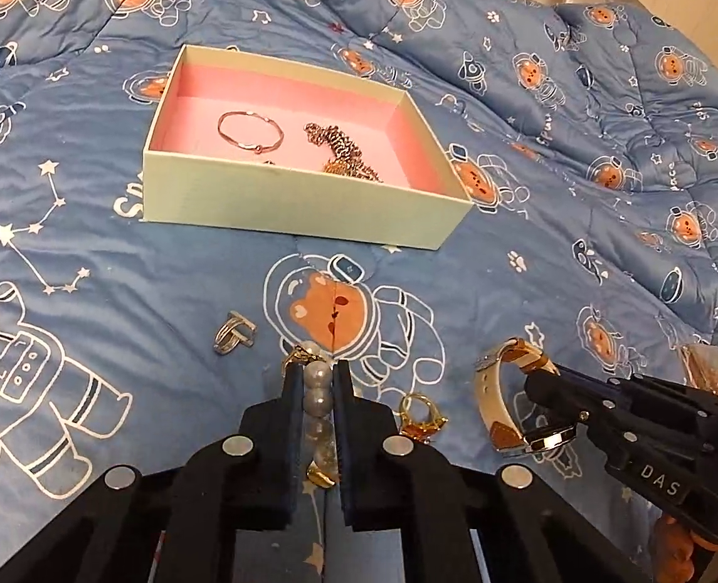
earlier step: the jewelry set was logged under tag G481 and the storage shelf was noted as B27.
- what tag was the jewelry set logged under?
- tag G481
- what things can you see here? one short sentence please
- there's an open box with jewelry in it, some rings, a string of pearls, a watch, two grippers and a blue quilt with a cartoon print.
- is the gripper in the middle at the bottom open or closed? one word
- closed
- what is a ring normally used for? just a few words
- wearing on a finger as jewelry
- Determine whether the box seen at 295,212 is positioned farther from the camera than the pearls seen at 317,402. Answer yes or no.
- Yes
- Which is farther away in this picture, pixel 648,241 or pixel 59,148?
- Pixel 648,241
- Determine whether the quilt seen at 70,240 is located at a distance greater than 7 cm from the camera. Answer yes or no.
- Yes
